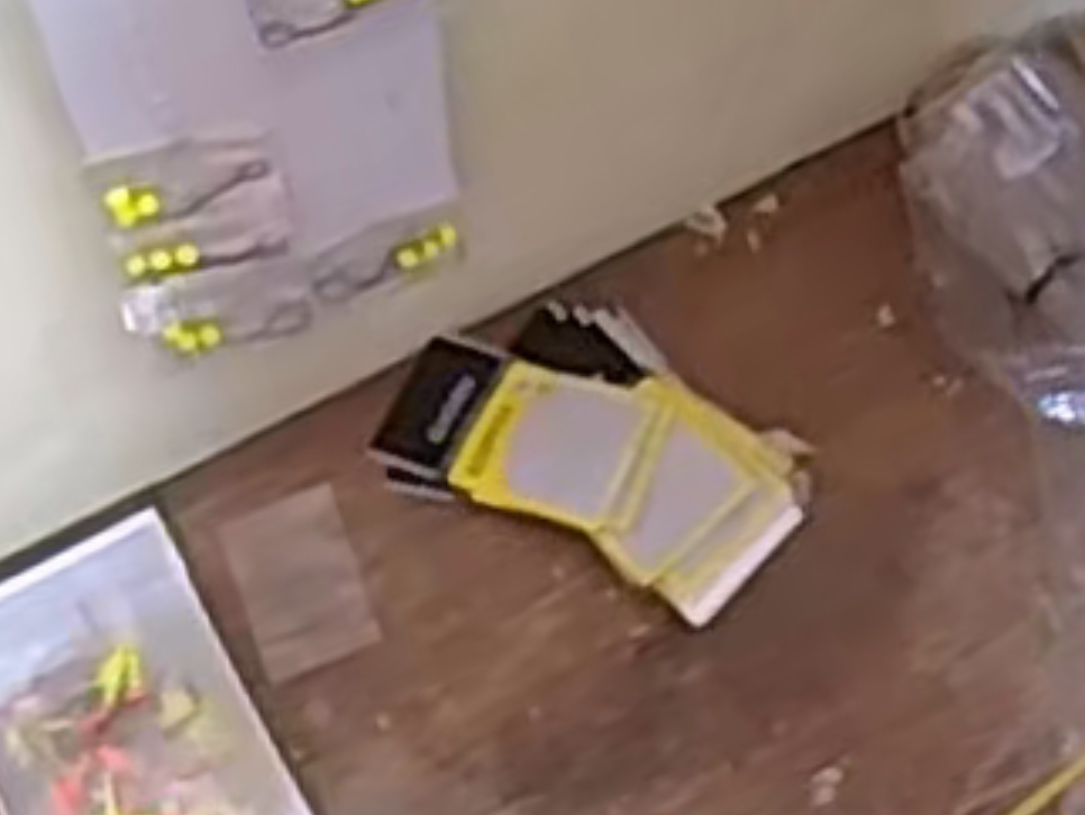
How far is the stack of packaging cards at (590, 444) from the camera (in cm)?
74.2
